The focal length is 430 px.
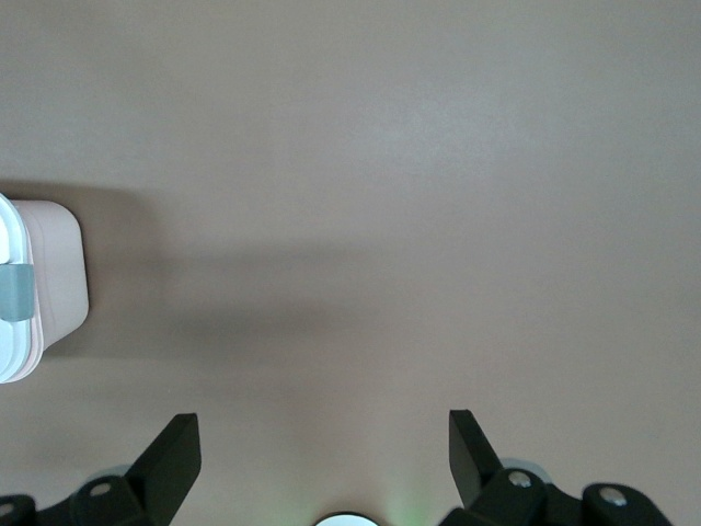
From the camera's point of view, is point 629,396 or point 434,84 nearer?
point 434,84

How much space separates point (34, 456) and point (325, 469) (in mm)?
486

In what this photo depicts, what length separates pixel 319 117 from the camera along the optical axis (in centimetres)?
57.1

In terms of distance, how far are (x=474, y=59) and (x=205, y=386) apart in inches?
24.02

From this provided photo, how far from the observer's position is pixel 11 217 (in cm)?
46.8

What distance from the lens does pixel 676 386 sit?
0.627 m

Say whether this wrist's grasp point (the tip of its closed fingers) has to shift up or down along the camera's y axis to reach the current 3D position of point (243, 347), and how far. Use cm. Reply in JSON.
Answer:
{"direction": "down", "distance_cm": 6.7}

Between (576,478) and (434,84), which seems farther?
(576,478)

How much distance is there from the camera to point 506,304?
613mm

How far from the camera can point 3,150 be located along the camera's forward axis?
0.598m

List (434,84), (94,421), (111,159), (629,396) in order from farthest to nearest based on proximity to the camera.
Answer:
(94,421)
(629,396)
(111,159)
(434,84)

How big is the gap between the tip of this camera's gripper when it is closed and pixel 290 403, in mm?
528

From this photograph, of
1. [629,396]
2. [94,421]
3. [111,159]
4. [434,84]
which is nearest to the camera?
[434,84]

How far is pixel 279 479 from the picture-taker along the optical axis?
68.9 cm

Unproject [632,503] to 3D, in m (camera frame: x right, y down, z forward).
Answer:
(0.061, 0.053, 0.092)

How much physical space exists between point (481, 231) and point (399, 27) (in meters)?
0.290

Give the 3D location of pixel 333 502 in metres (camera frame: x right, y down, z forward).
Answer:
(-0.032, 0.392, 0.694)

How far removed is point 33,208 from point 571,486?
87.3 cm

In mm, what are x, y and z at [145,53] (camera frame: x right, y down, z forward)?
(-279, -284, 563)

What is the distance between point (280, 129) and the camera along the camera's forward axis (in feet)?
1.890

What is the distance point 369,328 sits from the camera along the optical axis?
629mm

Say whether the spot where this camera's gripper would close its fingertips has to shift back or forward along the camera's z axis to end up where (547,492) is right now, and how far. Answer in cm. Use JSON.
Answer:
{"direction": "back", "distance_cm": 6.3}

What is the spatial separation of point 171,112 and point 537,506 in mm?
622

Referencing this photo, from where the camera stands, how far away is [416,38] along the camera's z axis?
1.789 ft

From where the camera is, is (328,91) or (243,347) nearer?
(328,91)

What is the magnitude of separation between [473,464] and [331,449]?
0.609 m

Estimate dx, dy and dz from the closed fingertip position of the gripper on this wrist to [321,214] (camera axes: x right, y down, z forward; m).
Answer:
(-0.034, -0.131, 0.434)
